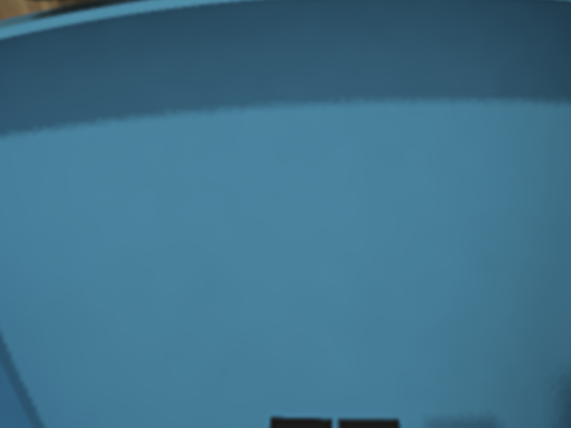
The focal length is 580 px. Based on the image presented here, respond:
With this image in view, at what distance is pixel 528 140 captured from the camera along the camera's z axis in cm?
15.4

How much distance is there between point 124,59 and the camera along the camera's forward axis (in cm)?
15.3

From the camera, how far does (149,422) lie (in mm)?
215

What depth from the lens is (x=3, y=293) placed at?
192 mm

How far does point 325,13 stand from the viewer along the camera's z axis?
14.4cm

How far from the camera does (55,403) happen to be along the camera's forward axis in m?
0.215
